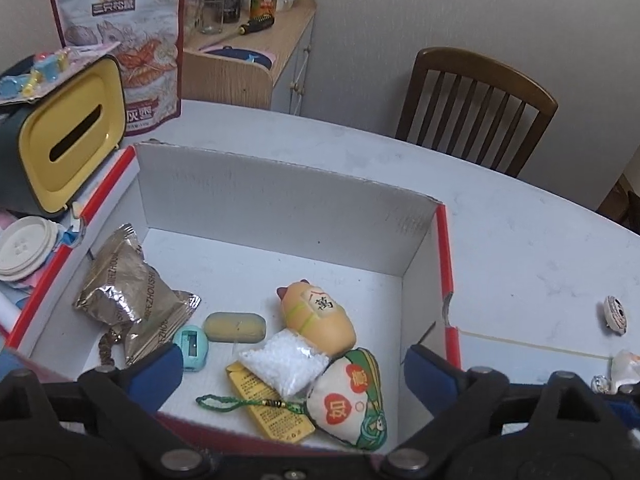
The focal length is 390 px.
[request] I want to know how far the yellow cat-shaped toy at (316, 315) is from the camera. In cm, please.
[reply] The depth is 30.0 cm.
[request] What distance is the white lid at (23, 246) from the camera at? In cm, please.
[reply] About 32.9 cm from the camera.
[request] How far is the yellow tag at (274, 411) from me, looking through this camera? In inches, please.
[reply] 10.4 in, roughly.
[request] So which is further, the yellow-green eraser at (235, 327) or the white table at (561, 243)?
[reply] The farther one is the white table.
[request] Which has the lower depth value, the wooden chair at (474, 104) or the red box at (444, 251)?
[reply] It looks like the red box is nearer.
